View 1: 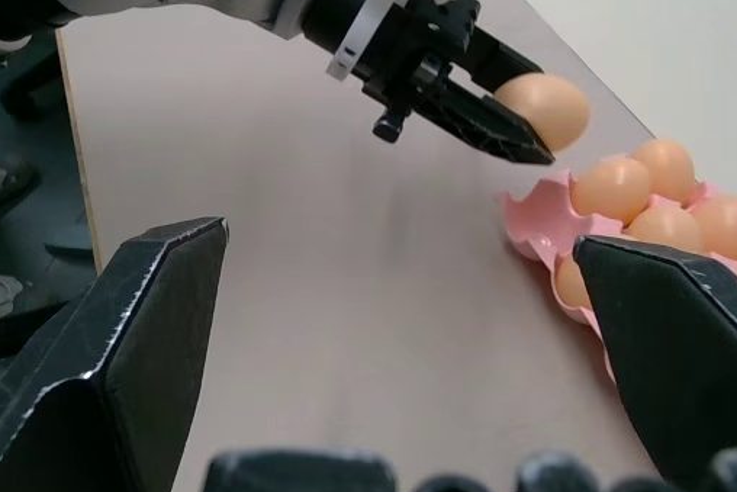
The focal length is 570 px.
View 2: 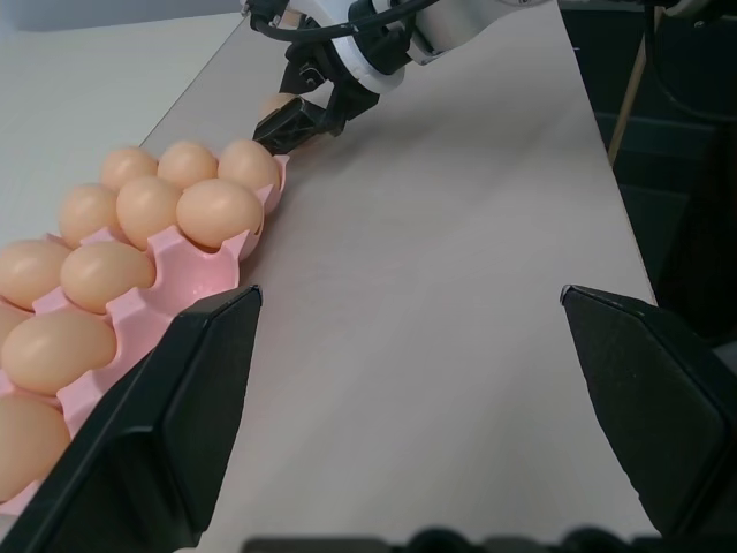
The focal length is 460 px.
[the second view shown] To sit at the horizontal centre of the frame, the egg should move right.
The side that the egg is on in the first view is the right.
